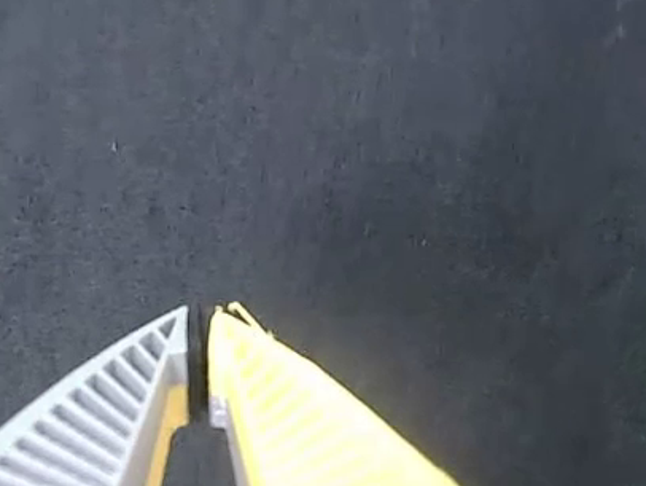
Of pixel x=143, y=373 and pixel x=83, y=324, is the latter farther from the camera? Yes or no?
yes
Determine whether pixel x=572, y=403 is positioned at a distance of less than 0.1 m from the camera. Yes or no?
no
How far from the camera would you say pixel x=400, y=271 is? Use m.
approximately 0.170 m
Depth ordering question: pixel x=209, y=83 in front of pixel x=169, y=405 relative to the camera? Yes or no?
no
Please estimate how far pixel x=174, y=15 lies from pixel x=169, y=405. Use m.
approximately 0.088 m
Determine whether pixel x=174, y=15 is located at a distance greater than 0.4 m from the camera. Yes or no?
no
